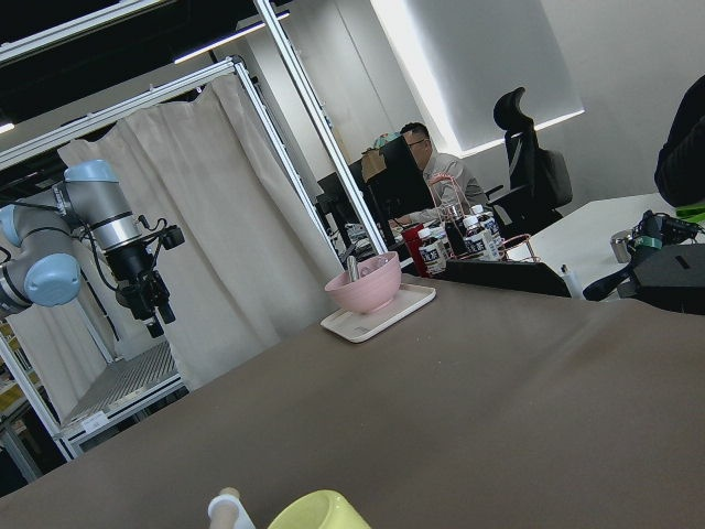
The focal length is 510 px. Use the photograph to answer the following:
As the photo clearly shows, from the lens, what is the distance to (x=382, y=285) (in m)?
1.180

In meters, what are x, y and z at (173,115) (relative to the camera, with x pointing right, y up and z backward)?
(-0.667, 0.546, -1.883)

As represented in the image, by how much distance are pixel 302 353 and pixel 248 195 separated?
36.97 inches

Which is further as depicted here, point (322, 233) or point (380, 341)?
point (322, 233)

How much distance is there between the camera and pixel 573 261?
3.957 feet

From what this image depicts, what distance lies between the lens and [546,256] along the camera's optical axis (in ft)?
4.400

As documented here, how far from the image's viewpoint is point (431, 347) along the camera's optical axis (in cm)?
85.0

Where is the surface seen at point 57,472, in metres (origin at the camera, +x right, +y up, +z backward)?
(-0.705, -0.499, -1.208)

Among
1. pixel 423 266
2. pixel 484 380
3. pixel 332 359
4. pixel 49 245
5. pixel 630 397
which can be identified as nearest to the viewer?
pixel 630 397

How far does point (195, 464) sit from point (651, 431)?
70.0cm

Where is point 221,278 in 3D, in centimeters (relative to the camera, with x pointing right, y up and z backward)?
(-49.2, -5.7, -190.1)

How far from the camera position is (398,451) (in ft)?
1.995

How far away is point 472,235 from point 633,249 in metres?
0.326

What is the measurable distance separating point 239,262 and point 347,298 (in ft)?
2.789

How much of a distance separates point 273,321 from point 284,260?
23.8 centimetres

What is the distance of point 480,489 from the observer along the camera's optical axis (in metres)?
0.478

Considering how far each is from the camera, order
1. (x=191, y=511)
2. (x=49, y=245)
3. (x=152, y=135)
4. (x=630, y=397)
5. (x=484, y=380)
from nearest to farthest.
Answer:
(x=630, y=397), (x=484, y=380), (x=191, y=511), (x=49, y=245), (x=152, y=135)

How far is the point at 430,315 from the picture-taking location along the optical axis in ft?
3.308

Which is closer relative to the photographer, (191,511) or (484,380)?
(484,380)

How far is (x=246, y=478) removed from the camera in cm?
72.6

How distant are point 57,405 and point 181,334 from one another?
2.178ft

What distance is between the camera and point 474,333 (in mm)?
828

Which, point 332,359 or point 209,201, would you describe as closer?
point 332,359
